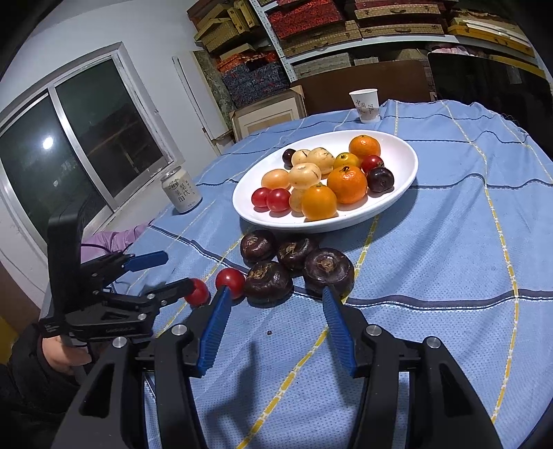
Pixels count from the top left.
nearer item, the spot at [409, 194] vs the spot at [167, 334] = spot at [167, 334]
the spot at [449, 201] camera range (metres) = 0.172
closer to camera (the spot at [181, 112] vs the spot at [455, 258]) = spot at [455, 258]
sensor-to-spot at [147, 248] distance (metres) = 0.378
